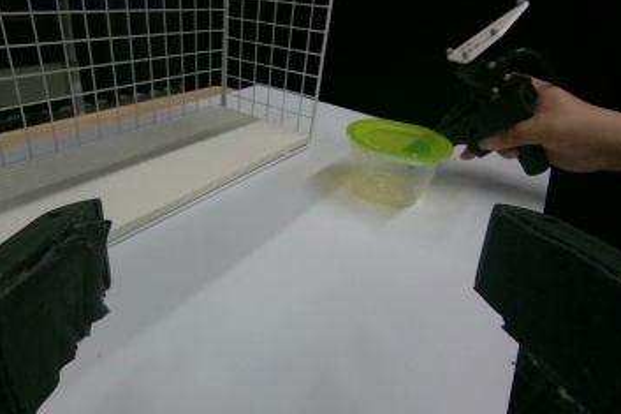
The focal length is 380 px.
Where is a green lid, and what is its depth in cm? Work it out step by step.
Location: (403, 141)
Endpoints: (347, 128), (451, 154)
Span in the image = √((451 − 347)² + (154 − 128)²) = 107 px
True span ≈ 10.1 cm
Distance from the camera = focal length × true span / span in the image = 380 × 10.1 / 107 = 35.9 cm
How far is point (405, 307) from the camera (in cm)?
26.8
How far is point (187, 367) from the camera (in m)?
0.213
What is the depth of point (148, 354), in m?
0.218
